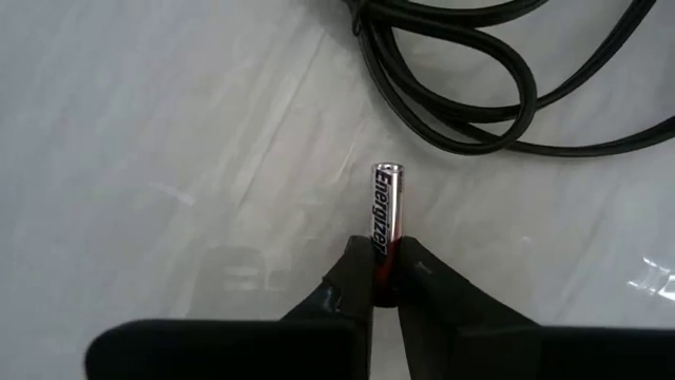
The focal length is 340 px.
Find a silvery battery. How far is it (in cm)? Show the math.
Pixel: (387, 172)
Opposite edges: (385, 261), (388, 163)
Size in pixels = √((388 - 385)² + (261 - 163)²) = 98 px
Physical size ≈ 2.7 cm
Depth = focal length × physical size / size in pixels = 340 × 2.7 / 98 = 9.4 cm
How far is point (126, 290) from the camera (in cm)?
10.6
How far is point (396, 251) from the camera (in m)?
0.092
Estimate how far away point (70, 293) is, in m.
0.106
